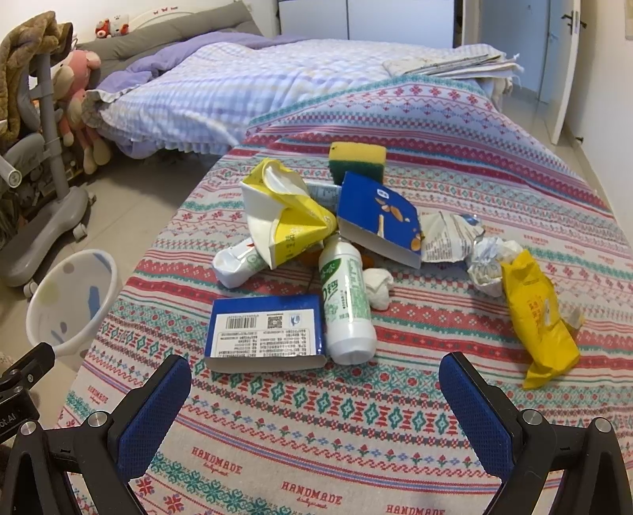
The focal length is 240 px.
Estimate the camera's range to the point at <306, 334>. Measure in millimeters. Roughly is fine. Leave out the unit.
200
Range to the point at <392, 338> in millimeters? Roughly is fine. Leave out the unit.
219
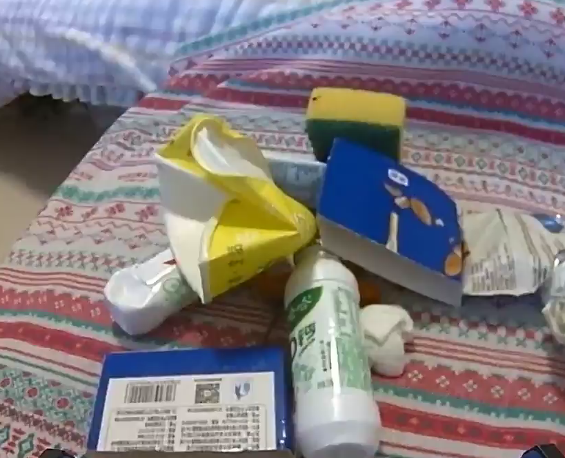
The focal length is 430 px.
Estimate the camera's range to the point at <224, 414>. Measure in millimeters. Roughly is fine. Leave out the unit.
203
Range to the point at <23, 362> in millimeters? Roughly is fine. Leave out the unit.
271
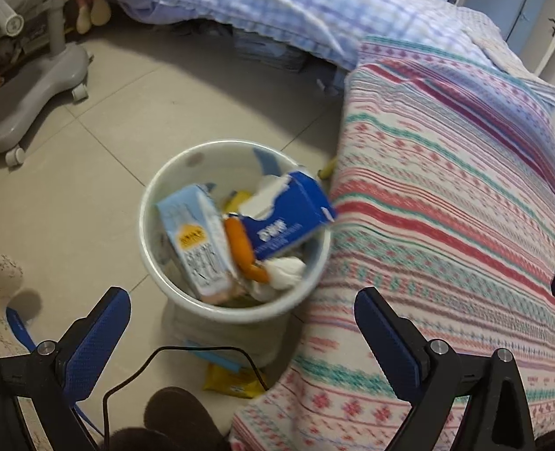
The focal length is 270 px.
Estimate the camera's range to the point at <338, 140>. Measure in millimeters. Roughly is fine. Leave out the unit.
717
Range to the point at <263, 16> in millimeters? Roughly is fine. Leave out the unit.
504
